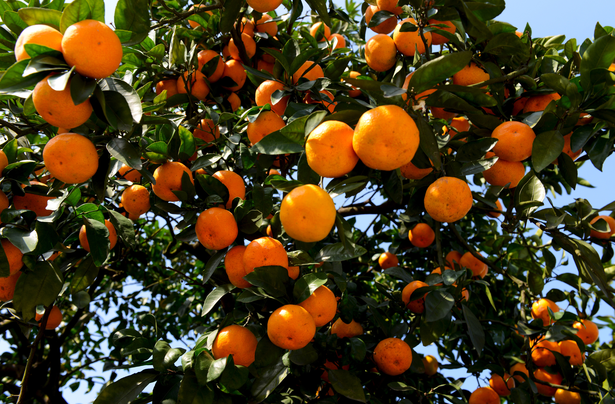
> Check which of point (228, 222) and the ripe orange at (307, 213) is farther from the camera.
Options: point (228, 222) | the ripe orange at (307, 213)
point (228, 222)
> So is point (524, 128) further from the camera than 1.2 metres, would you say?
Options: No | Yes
No
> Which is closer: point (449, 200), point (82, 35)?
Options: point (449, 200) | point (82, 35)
point (82, 35)
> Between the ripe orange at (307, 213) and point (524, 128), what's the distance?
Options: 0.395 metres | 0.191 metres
0.395 metres
